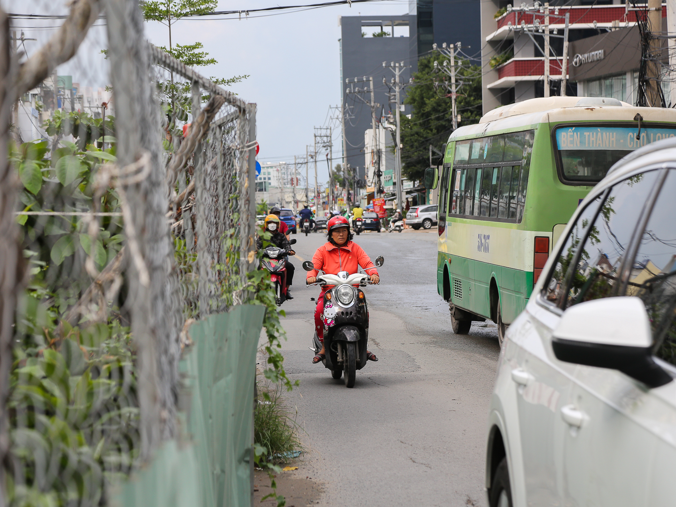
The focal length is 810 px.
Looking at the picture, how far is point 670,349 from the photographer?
2.16 meters

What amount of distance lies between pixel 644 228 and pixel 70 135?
1.95 metres

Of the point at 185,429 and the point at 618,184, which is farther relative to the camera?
the point at 618,184

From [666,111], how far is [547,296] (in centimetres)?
691

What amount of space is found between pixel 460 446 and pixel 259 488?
173 centimetres

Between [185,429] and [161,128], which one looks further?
[161,128]

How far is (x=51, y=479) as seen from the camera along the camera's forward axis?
161cm

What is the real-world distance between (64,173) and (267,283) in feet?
6.72

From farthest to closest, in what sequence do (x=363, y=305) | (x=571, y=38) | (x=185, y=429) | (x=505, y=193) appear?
(x=571, y=38), (x=505, y=193), (x=363, y=305), (x=185, y=429)

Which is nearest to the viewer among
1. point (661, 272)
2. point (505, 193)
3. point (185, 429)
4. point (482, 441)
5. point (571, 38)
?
point (185, 429)

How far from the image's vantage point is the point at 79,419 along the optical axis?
185 centimetres

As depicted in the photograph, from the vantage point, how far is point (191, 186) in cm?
353

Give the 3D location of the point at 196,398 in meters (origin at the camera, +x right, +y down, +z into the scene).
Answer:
(-0.39, 0.40, 2.22)

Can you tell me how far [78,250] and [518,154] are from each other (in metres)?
8.06

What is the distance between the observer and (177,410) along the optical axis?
1902mm

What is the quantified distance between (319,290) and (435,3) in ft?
203

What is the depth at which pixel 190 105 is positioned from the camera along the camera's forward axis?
3.91m

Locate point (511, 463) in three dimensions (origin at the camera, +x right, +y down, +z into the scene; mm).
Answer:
(646, 784, 3043)

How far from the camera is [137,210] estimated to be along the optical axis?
5.52ft

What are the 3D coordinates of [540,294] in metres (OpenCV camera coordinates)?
(0.88, 0.18, 3.55)

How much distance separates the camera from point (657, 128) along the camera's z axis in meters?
9.38

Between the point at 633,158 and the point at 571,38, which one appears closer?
the point at 633,158

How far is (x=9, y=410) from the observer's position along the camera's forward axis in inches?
64.6
